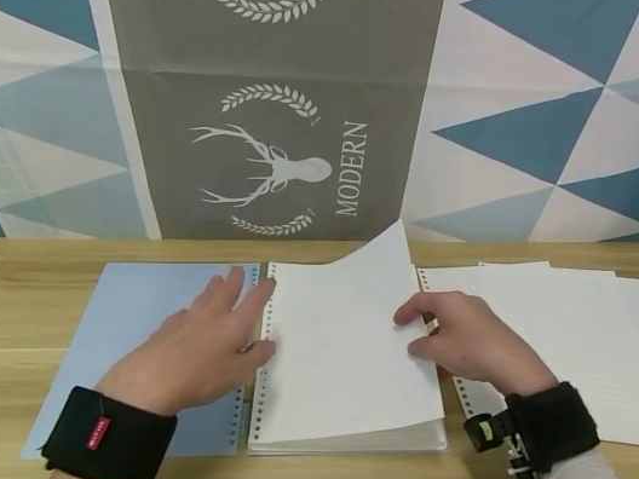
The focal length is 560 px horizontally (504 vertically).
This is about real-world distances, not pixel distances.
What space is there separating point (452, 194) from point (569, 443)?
0.370 meters

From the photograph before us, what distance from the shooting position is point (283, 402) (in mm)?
527

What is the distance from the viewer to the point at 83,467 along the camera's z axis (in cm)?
35.5

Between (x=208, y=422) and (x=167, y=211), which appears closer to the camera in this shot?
(x=208, y=422)

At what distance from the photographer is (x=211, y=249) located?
28.49 inches

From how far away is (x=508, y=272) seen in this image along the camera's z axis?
693 millimetres

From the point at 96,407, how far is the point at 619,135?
59.0 cm

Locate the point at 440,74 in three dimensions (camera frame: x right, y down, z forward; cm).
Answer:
(12.1, -18.5, 55.4)

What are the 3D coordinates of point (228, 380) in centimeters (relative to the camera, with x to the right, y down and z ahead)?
(-6.6, 11.4, 42.1)

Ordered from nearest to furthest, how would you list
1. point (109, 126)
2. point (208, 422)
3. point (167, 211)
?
point (208, 422) < point (109, 126) < point (167, 211)

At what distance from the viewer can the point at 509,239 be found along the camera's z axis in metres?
0.738

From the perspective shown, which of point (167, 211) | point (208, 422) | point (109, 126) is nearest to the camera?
point (208, 422)

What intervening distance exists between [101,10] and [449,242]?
483 mm

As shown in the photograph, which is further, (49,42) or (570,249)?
(570,249)

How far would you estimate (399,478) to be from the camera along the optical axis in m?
0.491

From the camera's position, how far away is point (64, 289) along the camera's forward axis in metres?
0.665

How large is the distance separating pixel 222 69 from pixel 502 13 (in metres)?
0.273

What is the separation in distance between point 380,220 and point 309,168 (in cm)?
12.2

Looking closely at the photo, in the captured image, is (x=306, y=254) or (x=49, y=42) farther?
(x=306, y=254)

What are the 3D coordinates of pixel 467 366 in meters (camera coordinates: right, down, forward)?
(0.115, 0.109, 0.429)

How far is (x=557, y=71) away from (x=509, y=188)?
0.173m

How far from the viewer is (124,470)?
0.366m

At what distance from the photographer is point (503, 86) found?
56.0 centimetres
